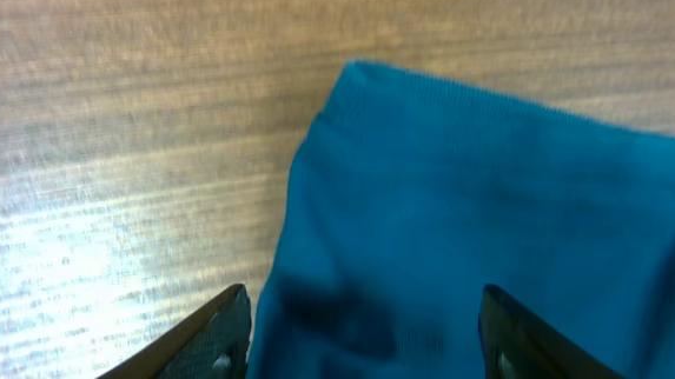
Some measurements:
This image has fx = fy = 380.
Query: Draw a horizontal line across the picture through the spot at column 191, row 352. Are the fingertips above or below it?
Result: above
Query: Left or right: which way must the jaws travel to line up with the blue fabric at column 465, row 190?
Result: right
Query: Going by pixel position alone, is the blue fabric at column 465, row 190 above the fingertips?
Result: yes
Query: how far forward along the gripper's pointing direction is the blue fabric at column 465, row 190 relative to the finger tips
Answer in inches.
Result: 1.7
